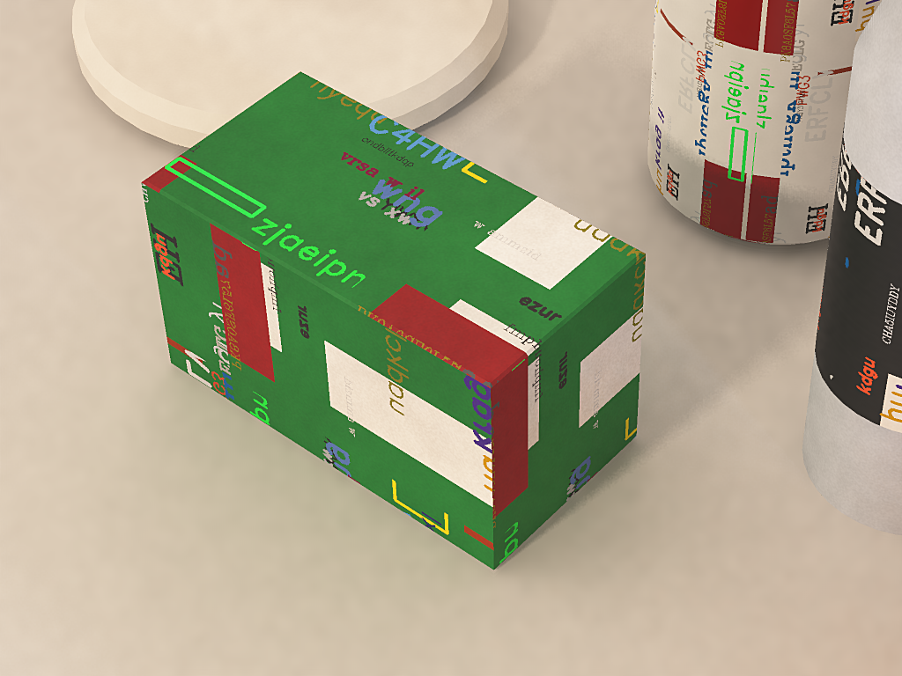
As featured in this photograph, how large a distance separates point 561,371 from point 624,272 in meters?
0.031

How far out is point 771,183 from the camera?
653 millimetres

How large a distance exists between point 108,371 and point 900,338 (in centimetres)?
23.9

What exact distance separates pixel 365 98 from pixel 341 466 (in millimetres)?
150

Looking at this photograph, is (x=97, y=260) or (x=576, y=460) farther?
(x=97, y=260)

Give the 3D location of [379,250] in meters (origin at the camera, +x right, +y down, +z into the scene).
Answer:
(-0.019, -0.023, 0.572)

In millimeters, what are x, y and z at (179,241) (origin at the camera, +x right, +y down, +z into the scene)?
(-76, -27, 600)

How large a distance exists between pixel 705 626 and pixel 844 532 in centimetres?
5.1

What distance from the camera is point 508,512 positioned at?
577 mm

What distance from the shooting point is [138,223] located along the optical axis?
69.3 cm

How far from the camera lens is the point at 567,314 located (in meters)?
0.553

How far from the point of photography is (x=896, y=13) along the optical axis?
0.500 metres

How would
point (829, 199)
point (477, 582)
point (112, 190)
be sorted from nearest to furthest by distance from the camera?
point (477, 582)
point (829, 199)
point (112, 190)

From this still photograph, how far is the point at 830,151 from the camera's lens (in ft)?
2.115

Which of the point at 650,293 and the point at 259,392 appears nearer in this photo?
the point at 259,392

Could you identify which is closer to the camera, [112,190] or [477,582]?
[477,582]

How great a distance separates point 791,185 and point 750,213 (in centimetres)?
1.7

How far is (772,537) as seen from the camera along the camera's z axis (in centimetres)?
59.3

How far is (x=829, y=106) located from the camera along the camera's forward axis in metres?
0.632

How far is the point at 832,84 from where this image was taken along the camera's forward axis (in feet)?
2.055

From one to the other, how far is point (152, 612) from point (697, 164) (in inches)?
8.54

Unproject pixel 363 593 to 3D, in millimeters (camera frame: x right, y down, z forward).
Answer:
(-24, 69, 582)

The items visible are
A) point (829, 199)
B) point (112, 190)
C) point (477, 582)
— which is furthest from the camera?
point (112, 190)
